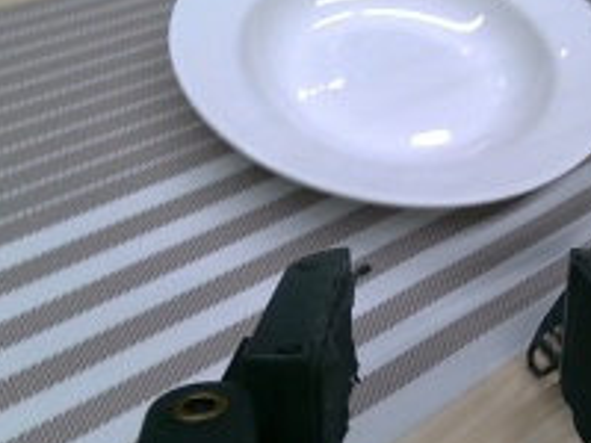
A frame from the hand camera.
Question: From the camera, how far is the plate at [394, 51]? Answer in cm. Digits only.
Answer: 33.9

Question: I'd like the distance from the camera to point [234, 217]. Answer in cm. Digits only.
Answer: 28.2

